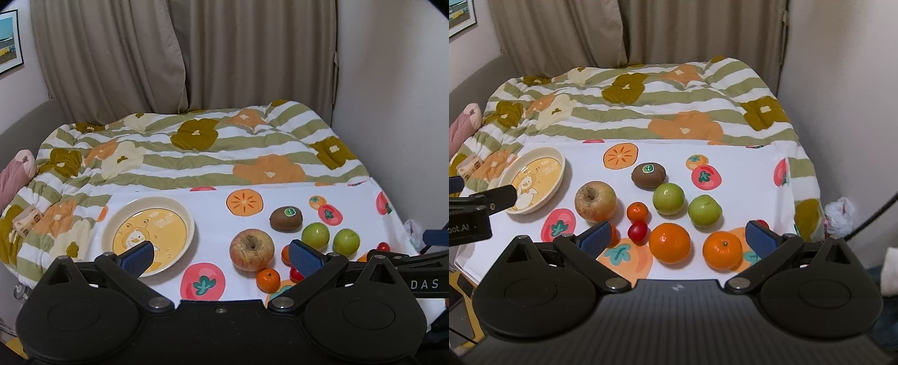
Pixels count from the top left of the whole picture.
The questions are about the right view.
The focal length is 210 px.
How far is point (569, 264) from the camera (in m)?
0.07
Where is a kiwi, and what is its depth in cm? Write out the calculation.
Pixel: (649, 175)
Edge pixels: (631, 173), (666, 178)
Size in the image = √((666 − 631)² + (178 − 173)²) = 35 px
True size ≈ 6.6 cm
Depth = focal length × true size / size in the image = 210 × 6.6 / 35 = 39.6 cm
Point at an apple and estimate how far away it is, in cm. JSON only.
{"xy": [596, 201], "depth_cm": 31.5}
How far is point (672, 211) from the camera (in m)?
0.34
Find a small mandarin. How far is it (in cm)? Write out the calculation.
Pixel: (638, 212)
Edge pixels: (626, 212), (649, 212)
Size in the image = 649 − 626 = 23 px
True size ≈ 3.8 cm
Depth = focal length × true size / size in the image = 210 × 3.8 / 23 = 34.7 cm
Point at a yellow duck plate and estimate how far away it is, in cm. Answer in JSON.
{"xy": [536, 182], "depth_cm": 41.0}
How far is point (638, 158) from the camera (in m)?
0.45
